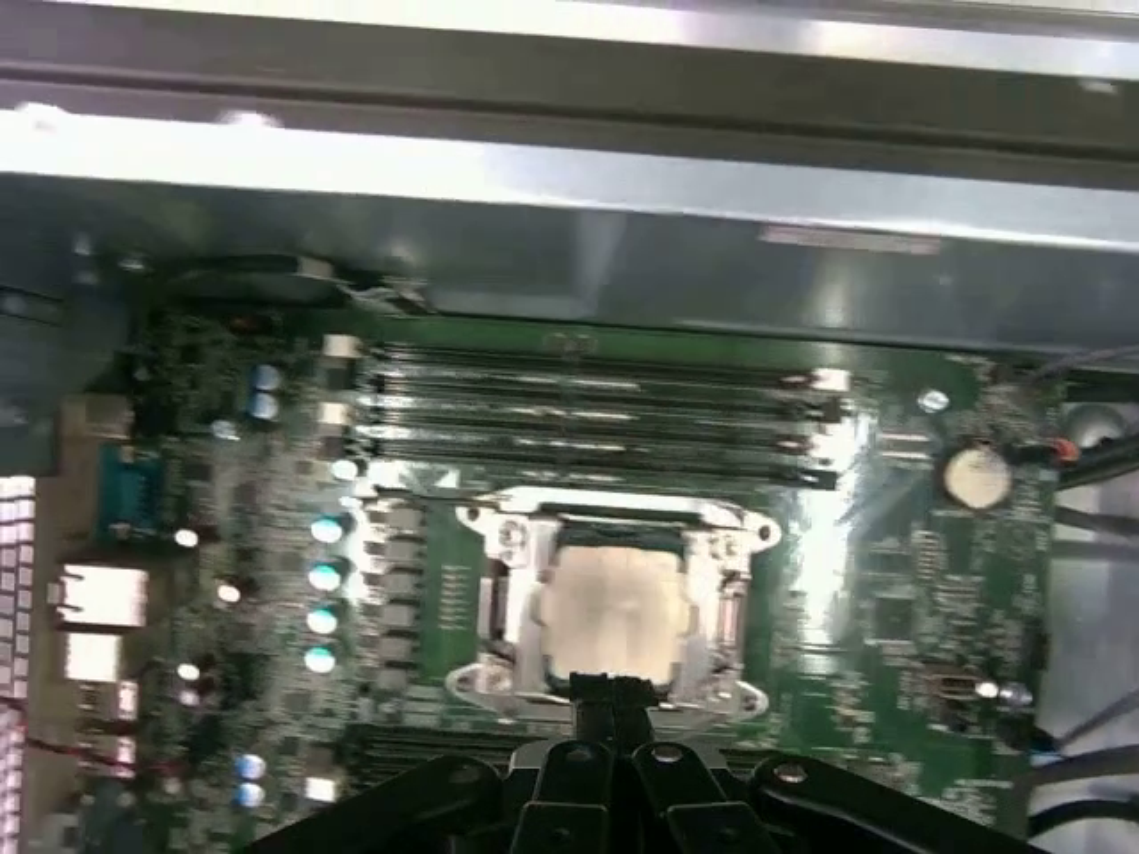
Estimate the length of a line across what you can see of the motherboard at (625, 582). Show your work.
Physical size ≈ 28.6 cm
Edges: (149, 578), (1045, 587)
Size in pixels = √((1045 − 149)² + (587 − 578)²) = 896 px
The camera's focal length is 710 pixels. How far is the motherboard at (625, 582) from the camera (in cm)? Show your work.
Distance from the camera = focal length × physical size / size in pixels = 710 × 28.6 / 896 = 22.7 cm
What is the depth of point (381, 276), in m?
0.197
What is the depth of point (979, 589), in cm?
23.3
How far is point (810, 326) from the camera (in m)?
0.208
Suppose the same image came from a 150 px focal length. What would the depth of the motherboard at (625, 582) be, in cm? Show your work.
Distance from the camera = focal length × physical size / size in pixels = 150 × 28.6 / 896 = 4.8 cm
